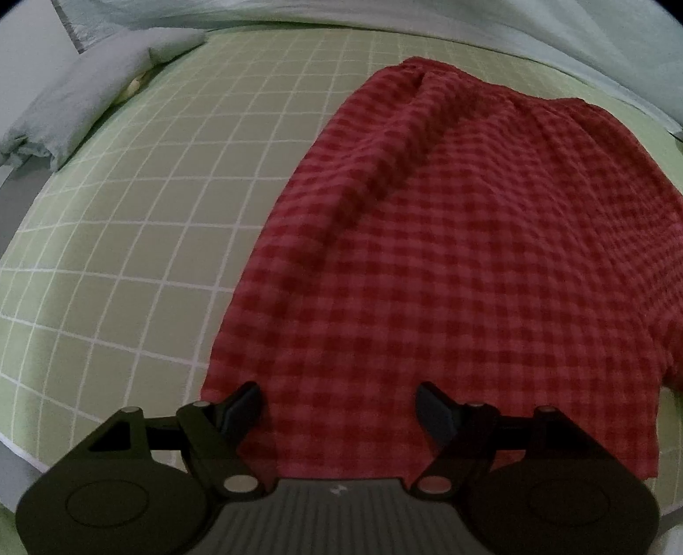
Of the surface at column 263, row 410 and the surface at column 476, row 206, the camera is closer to the surface at column 263, row 410.
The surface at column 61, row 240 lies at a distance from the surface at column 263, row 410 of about 21.8 centimeters.
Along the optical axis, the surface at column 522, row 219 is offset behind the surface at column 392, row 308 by 2.9 centimeters.
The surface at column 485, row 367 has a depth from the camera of 14.3 centimeters.
